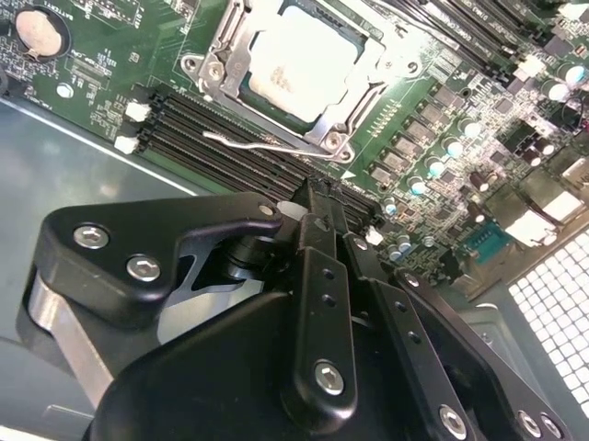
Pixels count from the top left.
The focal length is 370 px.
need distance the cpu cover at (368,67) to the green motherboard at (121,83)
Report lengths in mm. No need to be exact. around 125 mm
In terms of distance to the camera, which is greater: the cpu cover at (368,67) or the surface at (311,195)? the cpu cover at (368,67)
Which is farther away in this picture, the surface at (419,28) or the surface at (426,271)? the surface at (426,271)
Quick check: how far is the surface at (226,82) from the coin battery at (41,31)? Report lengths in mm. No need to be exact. around 87 mm
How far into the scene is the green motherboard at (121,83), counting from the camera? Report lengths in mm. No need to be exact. around 186 mm
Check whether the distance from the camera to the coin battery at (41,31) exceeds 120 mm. yes
